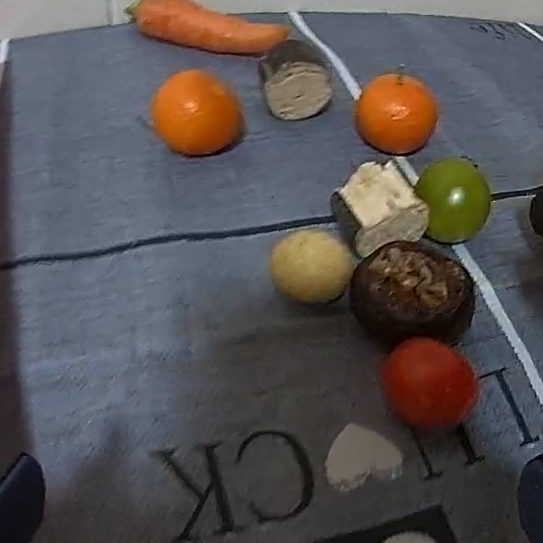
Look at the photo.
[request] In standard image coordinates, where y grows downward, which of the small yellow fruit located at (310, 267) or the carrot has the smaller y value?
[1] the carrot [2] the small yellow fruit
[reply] [1]
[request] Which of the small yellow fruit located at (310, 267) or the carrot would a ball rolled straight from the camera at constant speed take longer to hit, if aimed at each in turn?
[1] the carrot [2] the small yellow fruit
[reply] [1]
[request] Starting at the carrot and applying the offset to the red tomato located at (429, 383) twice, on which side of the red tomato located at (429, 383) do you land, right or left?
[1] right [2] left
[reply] [1]
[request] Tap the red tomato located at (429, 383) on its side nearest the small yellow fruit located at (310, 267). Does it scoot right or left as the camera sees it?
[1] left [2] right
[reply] [2]
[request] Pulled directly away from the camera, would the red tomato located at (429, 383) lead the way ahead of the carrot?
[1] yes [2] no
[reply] [2]
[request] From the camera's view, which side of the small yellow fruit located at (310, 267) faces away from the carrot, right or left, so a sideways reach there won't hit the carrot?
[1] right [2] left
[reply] [1]
